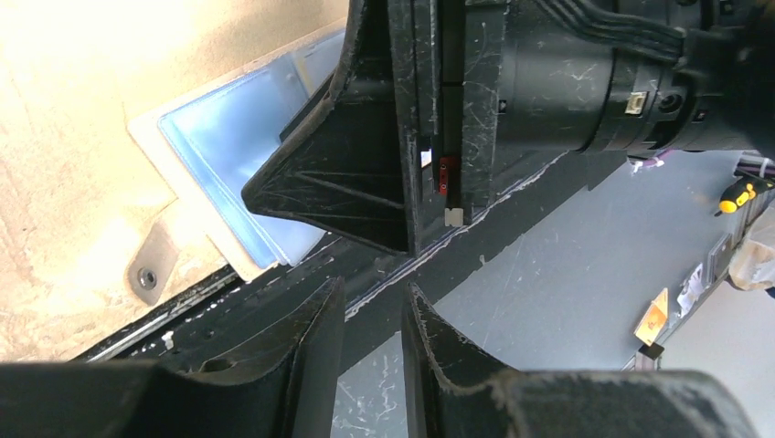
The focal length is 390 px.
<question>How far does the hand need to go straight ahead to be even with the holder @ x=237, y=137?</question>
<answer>Estimated 8.0 cm.</answer>
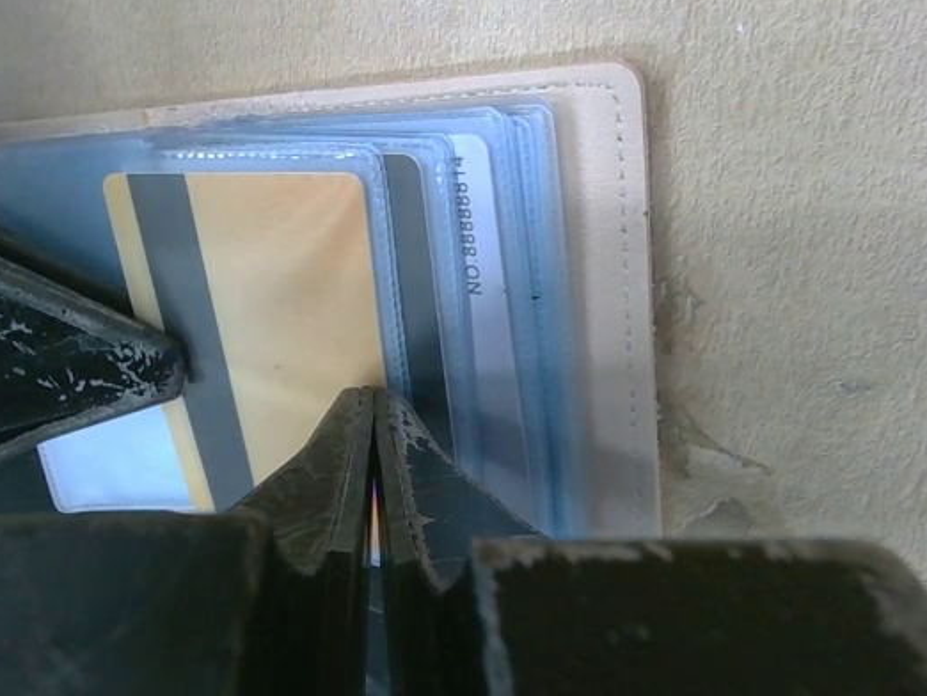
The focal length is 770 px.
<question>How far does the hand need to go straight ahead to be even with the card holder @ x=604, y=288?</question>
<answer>Estimated 0.7 cm.</answer>
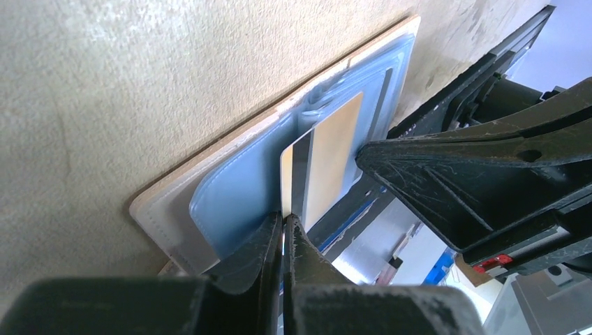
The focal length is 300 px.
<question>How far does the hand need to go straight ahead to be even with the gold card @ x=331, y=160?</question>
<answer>Estimated 2.8 cm.</answer>
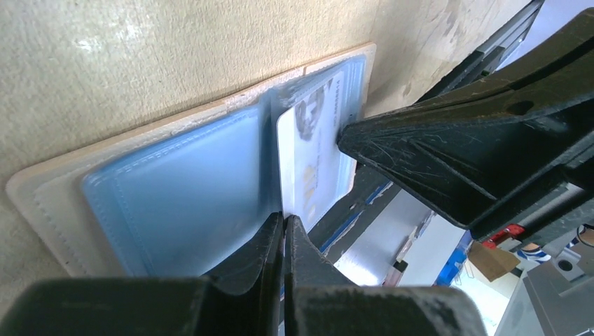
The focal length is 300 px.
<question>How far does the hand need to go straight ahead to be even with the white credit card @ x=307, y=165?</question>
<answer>Estimated 2.1 cm.</answer>
